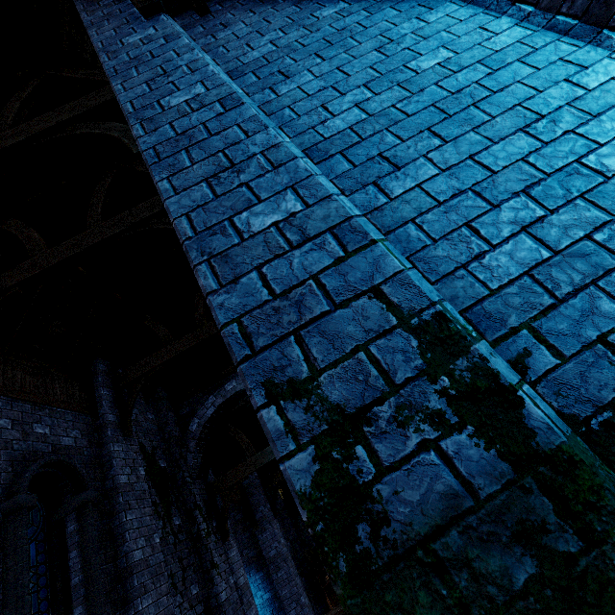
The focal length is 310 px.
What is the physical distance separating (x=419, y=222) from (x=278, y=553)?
15.9 m

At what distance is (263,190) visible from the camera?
161 centimetres

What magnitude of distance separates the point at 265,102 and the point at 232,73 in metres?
0.71

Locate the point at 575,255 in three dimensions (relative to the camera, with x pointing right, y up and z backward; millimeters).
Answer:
(1272, 249, -1462)

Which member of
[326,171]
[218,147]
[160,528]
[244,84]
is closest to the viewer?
[218,147]

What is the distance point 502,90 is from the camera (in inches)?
83.7

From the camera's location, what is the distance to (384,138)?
2094mm

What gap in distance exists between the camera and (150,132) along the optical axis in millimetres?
2086

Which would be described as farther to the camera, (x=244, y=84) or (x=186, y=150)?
(x=244, y=84)

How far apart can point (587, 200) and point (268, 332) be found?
178cm

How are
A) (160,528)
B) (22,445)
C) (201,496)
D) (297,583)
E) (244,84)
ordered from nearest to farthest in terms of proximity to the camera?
1. (244,84)
2. (22,445)
3. (160,528)
4. (201,496)
5. (297,583)

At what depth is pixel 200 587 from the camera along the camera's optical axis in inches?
301

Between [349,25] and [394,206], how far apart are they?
2.44 meters

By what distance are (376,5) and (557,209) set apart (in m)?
3.00

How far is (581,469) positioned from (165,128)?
8.80 feet

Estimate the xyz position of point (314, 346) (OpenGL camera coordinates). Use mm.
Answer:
(27, -146, -1151)

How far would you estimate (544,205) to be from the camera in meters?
1.62

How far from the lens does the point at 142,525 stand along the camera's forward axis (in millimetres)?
6574

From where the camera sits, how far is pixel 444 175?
72.6 inches

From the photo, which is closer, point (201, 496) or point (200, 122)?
point (200, 122)

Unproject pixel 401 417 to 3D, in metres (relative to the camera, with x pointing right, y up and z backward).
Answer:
(0.30, -0.35, -0.99)

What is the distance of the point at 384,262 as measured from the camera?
1.28 meters

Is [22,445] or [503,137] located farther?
[22,445]
